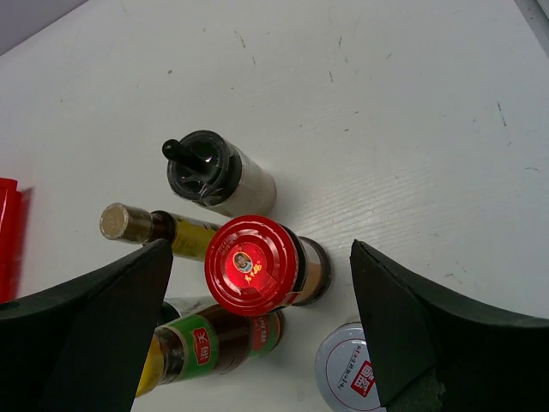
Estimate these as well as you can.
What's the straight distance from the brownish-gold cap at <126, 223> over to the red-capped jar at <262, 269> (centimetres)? 10.5 centimetres
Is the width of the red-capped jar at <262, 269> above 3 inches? No
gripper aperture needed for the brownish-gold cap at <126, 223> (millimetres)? 25 millimetres
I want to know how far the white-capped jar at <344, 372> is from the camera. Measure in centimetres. 22.2 centimetres
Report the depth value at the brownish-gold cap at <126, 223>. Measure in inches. 9.4 inches
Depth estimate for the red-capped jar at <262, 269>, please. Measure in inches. 8.5 inches
